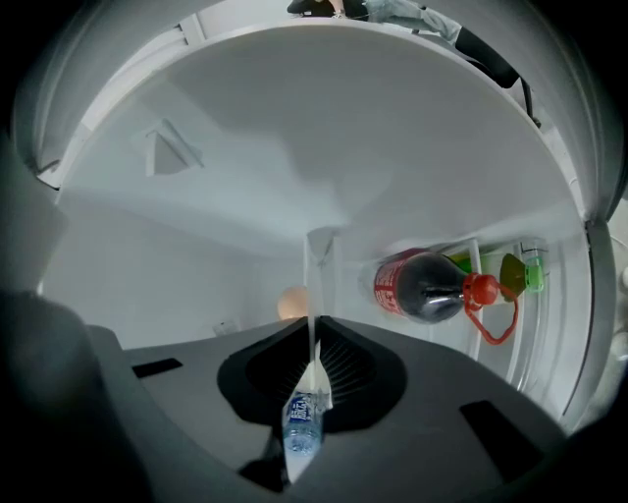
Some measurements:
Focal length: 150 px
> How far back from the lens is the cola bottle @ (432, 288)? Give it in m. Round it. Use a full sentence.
The z-distance from the camera to the cola bottle @ (432, 288) is 0.14m.
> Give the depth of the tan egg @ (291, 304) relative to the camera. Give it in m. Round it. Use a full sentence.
The tan egg @ (291, 304) appears at a camera distance of 0.13m.
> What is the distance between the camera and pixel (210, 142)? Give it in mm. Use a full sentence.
Looking through the camera, pixel (210, 142) is about 45mm away.
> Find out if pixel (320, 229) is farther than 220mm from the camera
no
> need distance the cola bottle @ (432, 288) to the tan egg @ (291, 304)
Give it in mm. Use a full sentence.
Between the cola bottle @ (432, 288) and the tan egg @ (291, 304), the distance is 159mm.
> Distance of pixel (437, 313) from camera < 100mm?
no
